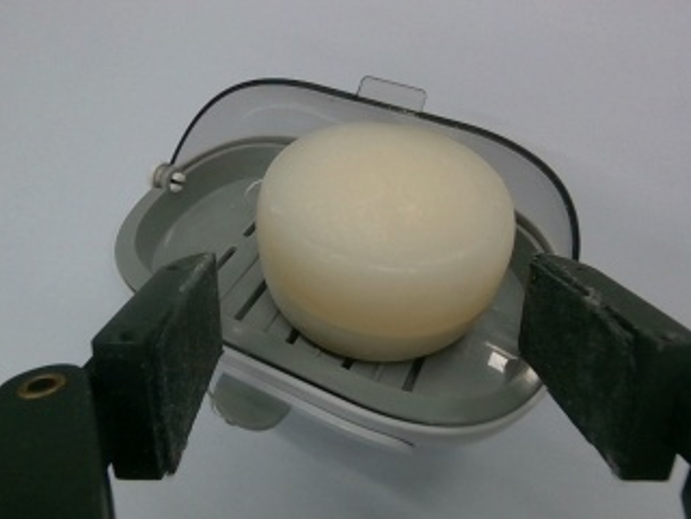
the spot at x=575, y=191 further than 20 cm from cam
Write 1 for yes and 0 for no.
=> 0
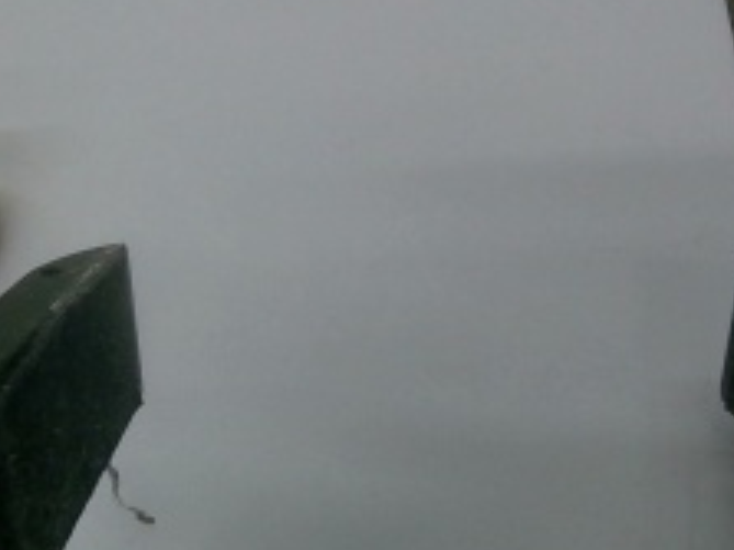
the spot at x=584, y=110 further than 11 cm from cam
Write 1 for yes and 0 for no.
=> 1
